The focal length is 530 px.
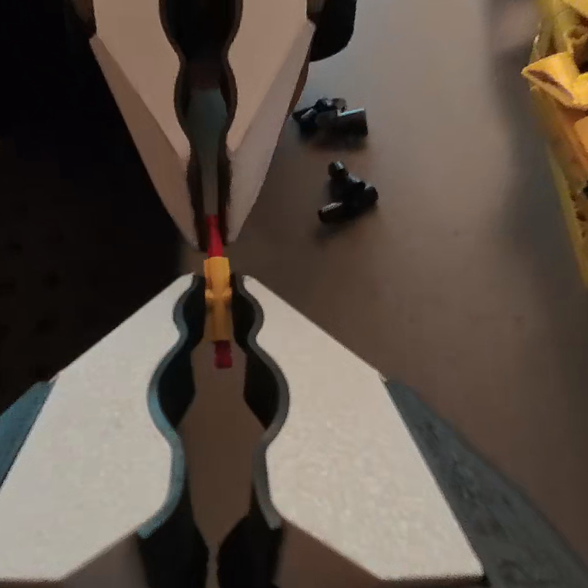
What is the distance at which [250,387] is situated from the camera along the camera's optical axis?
0.109 m

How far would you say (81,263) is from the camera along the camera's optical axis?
21.9 centimetres

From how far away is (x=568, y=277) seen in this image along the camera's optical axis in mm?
198

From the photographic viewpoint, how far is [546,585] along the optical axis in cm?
6.5

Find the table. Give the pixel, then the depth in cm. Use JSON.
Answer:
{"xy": [447, 250], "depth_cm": 21.1}

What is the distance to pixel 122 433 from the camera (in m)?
0.080

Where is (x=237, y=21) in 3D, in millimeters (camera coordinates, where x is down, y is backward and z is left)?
(-73, -150, 17)

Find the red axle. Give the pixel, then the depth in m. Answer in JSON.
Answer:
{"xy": [220, 353], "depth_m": 0.147}

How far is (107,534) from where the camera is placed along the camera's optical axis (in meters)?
0.063

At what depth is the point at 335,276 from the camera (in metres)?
0.216

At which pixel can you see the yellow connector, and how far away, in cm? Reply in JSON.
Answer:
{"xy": [218, 295], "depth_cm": 14.1}

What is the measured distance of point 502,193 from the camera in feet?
0.714

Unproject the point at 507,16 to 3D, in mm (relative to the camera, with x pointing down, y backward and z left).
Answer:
(-119, -255, -89)
